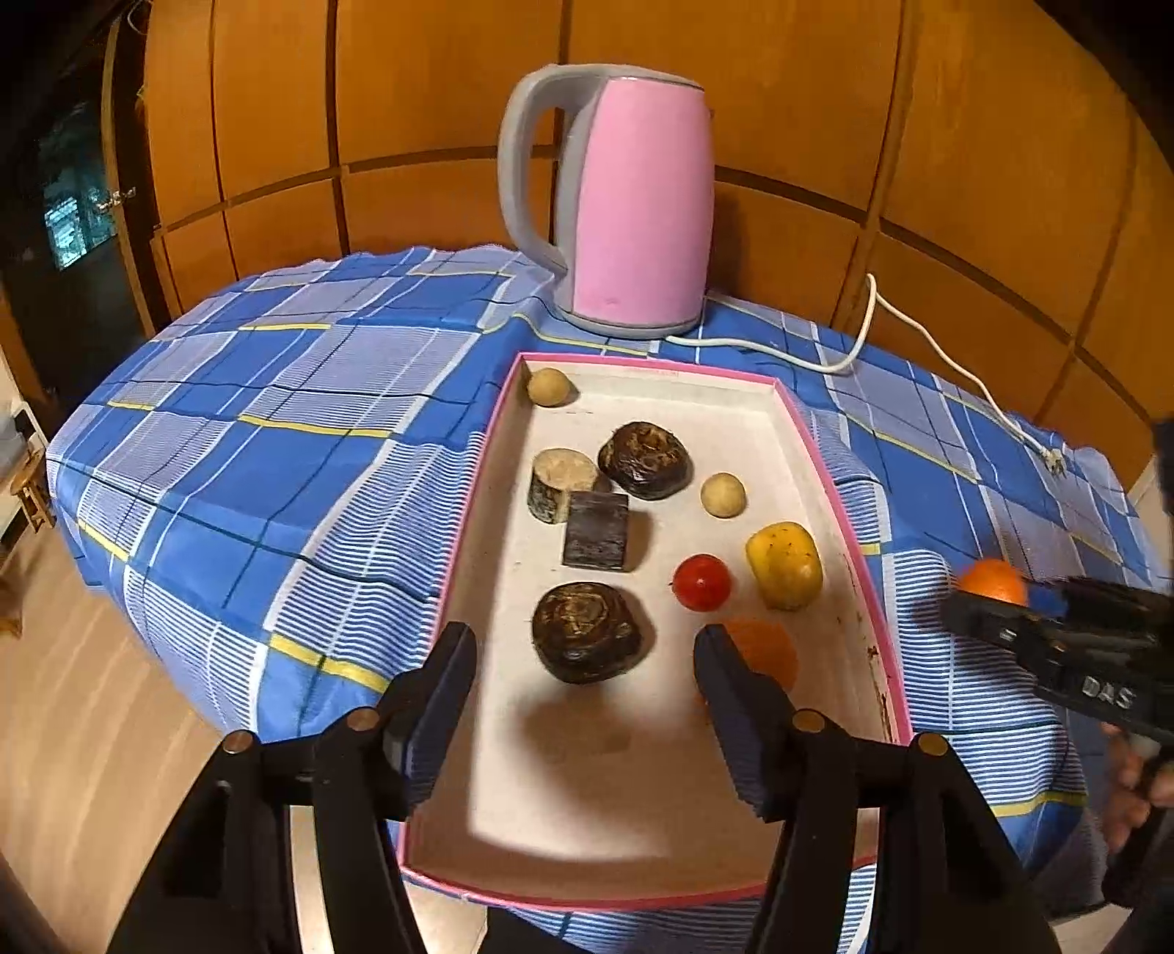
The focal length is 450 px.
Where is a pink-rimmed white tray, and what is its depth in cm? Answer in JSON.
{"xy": [596, 796], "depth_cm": 14.5}
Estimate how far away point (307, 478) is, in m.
0.250
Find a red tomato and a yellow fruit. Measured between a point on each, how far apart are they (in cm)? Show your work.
Red tomato: pixel (703, 584), depth ≈ 18.9 cm
Yellow fruit: pixel (780, 555), depth ≈ 20.2 cm
Difference across the image ≈ 4.4 cm
Depth difference = 20.2 - 18.9 = 1.3 cm
Distance = √(difference across the image² + depth difference²) = √(4.4² + 1.3²) = 4.6 cm
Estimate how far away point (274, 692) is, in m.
0.162
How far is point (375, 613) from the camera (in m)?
0.185
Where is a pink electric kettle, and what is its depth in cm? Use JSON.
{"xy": [633, 197], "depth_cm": 28.8}
